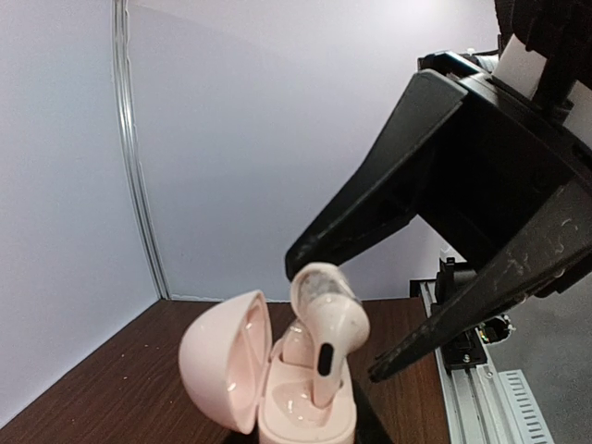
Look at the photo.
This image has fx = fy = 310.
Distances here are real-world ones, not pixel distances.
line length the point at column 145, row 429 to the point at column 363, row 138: 67.4 centimeters
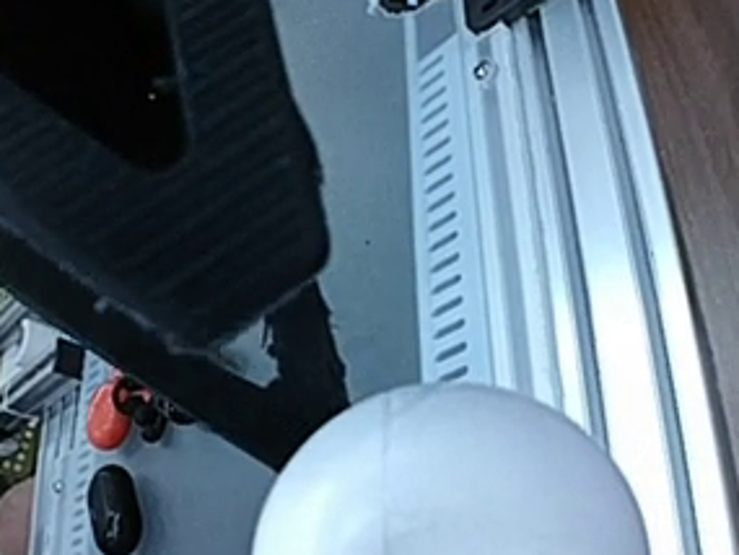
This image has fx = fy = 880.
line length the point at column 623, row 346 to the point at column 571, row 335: 2.5 centimeters
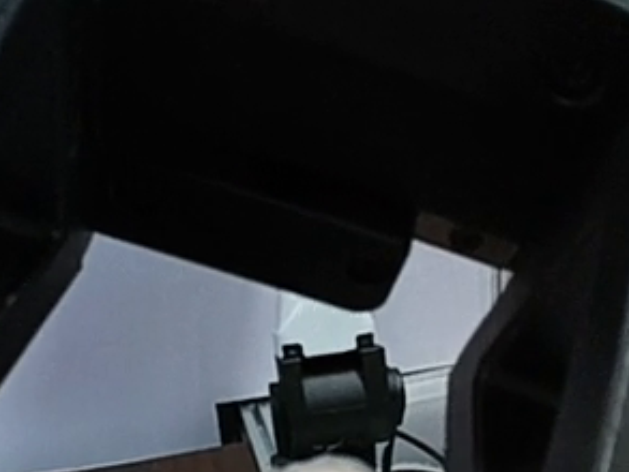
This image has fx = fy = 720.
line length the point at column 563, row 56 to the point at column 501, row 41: 0.8 centimeters
